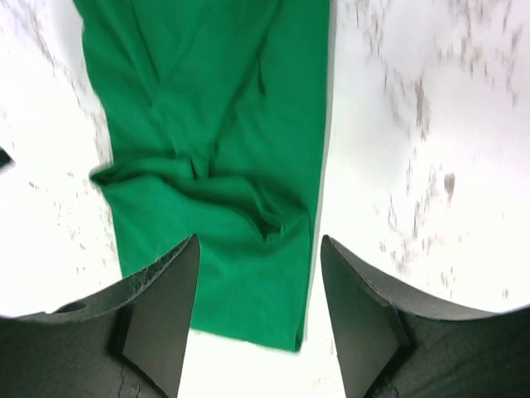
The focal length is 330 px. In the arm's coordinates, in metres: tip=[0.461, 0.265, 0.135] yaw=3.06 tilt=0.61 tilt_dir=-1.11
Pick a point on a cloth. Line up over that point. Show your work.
Cloth: at (210, 87)
Going straight down, the gripper lands at: (310, 179)
Error right in the picture ~ -0.075 m
Error up in the picture ~ 0.067 m
Picture right, in the arm's axes = (cos(yaw), sin(yaw)) = (cos(3.06), sin(3.06)) = (-0.997, 0.082)
Picture up, in the arm's axes = (-sin(yaw), cos(yaw)) = (-0.082, -0.997)
Move = error right * picture right + error up * picture up = -0.075 * (-0.997, 0.082) + 0.067 * (-0.082, -0.997) = (0.069, -0.073) m
Target = tip + move = (0.461, 0.265) + (0.069, -0.073) = (0.530, 0.192) m
Length of the move = sqrt(0.069**2 + (-0.073)**2) = 0.100 m
Lined up before moving (within 0.02 m)? 0.100 >= 0.02, so no
